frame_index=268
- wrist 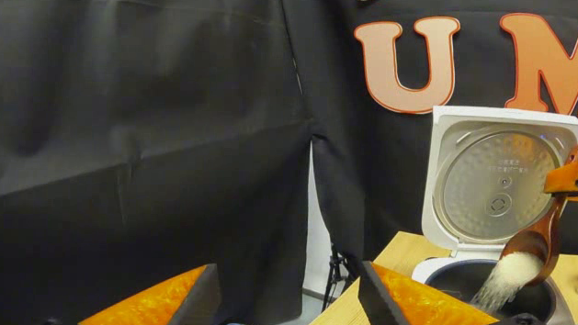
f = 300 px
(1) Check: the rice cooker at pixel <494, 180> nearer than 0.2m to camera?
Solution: no
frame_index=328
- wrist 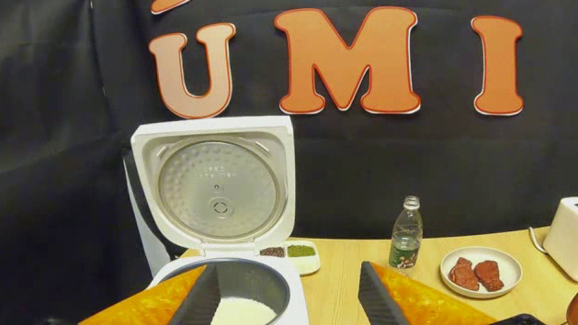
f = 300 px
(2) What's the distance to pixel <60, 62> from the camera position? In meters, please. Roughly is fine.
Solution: 0.70m
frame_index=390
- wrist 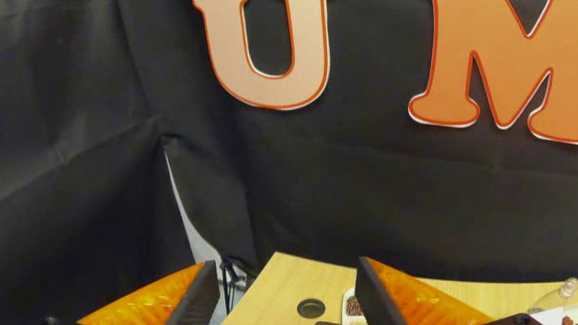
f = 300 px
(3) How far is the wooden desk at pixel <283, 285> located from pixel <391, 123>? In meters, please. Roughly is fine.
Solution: 0.45m
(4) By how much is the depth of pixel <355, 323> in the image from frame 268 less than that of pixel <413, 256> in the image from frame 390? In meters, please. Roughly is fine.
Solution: 0.15m
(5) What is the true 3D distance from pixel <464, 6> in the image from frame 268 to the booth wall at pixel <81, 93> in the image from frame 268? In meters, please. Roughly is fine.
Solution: 0.93m
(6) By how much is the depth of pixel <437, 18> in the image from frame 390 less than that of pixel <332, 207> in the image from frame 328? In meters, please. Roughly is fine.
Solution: 0.45m
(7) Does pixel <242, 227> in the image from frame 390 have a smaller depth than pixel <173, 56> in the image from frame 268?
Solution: no
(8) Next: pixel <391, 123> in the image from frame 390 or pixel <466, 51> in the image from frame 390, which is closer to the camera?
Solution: pixel <466, 51> in the image from frame 390
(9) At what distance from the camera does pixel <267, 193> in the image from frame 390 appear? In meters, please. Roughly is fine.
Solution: 0.78m
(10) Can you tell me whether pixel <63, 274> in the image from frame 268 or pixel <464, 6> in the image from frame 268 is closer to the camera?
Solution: pixel <63, 274> in the image from frame 268
